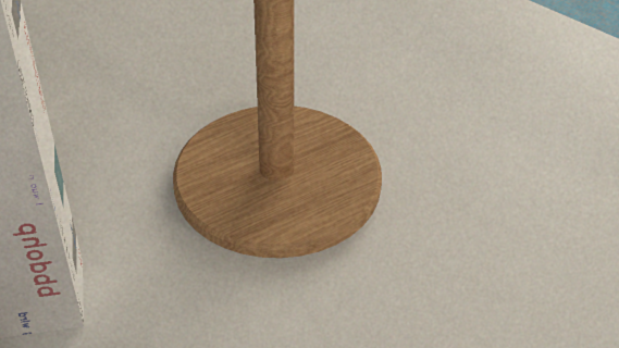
Operator: Estimate how far from the lens point <178, 168> is.
Robot: The depth is 66.0 cm.
Operator: what depth is point <548, 307> at
Robot: Maybe 59.1 cm.
Operator: So how far away from us is point <237, 139> in this picture?
Robot: It's about 68.3 cm away.
Operator: Please report the distance between the lens and point <57, 330>.
Robot: Somewhere near 56.9 cm.
Operator: Estimate depth: point <338, 172>.
Robot: Maybe 65.9 cm.
Operator: Tell me how far into the scene point <29, 98> sits, measured from the camera.
Robot: Point <29, 98> sits about 45.6 cm away.
Operator: What's the camera depth reading for point <133, 255>?
Robot: The depth is 61.7 cm.
